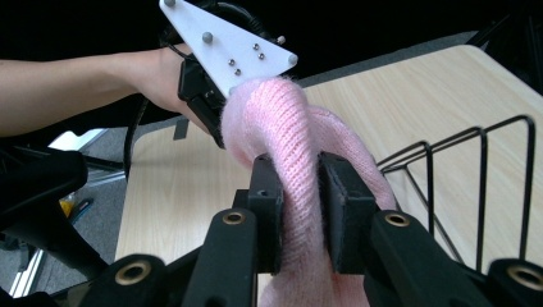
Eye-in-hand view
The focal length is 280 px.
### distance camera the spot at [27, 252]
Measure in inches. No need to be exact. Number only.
47

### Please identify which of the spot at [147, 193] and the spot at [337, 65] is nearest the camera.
spot at [147, 193]

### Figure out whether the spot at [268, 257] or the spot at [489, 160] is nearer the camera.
spot at [268, 257]

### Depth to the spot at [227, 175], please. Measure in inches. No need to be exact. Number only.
16

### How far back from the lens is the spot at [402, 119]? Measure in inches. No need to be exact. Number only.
16

